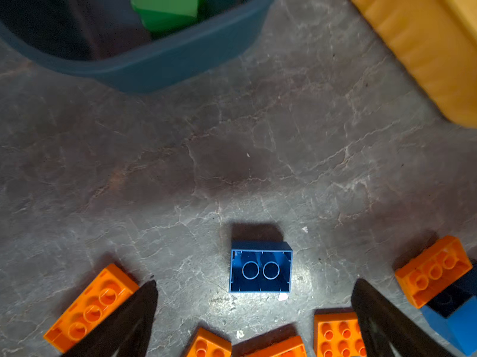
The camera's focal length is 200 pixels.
**Question:** Work out how the tool tip must move in its own frame to touch the yellow tub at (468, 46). Reply in plain English.
**Answer:** 13.9 cm to the right, 10.0 cm up and 8.7 cm forward in the gripper frame.

**Question:** does the gripper need to shift left to line up with the orange brick at (442, 263)
**Answer:** no

**Question:** Estimate depth: the orange brick at (442, 263). Tell me briefly.
**Answer:** Approximately 18.2 cm.

**Question:** How far forward along the tool axis does the blue brick at (261, 261) sit relative to the gripper's fingertips? Answer in a sentence.
**Answer:** I'd say 5.4 cm.

**Question:** Estimate how far the blue brick at (261, 261) sits to the left or right of the gripper tips. Tell me briefly.
**Answer:** Roughly 0.7 cm to the right.

